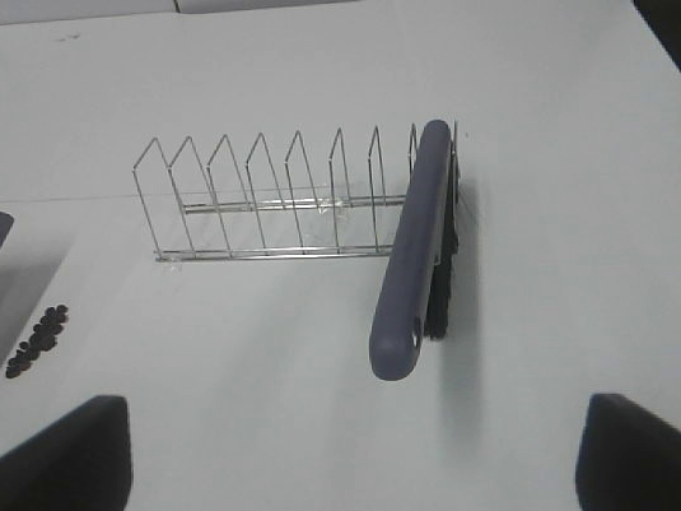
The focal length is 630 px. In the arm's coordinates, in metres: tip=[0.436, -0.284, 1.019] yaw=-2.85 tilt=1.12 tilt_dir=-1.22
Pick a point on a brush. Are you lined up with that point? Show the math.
Brush: at (409, 245)
Spot straight below the gripper: below the image
Error right in the image ≈ 0.019 m
Error up in the image ≈ 0.245 m
Image right, in the arm's axes = (cos(yaw), sin(yaw)) = (cos(-2.85), sin(-2.85)) = (-0.958, -0.287)
Image up, in the arm's axes = (-sin(yaw), cos(yaw)) = (0.287, -0.958)
Move = error right * image right + error up * image up = 0.019 * (-0.958, -0.287) + 0.245 * (0.287, -0.958) = (0.052, -0.240) m
Target = tip + move = (0.436, -0.284) + (0.052, -0.240) = (0.488, -0.524) m
Distance to move = sqrt(0.052^2 + (-0.240)^2) = 0.246 m
Lined up (within 0.02 m)? 0.246 >= 0.02, so no
